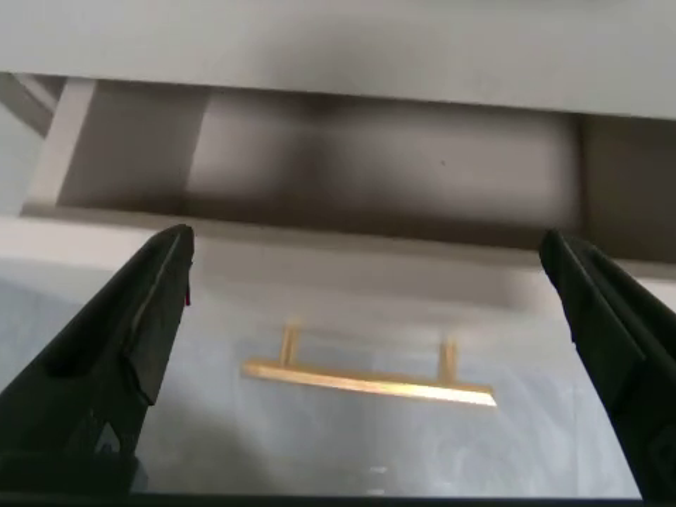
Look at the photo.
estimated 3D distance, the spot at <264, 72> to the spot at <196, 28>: 32 mm.
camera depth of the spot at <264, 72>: 199 mm.
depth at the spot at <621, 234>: 315 mm.
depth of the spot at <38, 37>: 189 mm.
